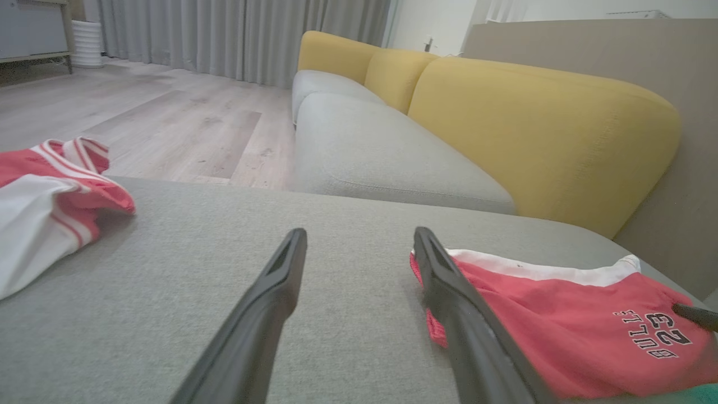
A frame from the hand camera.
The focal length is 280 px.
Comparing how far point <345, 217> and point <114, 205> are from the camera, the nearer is point <114, 205>.
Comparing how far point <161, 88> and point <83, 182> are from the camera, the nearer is point <83, 182>.
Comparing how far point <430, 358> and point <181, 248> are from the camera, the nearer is point <430, 358>.
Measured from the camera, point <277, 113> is 224 centimetres away.
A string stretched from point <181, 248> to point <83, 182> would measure 12 centimetres.
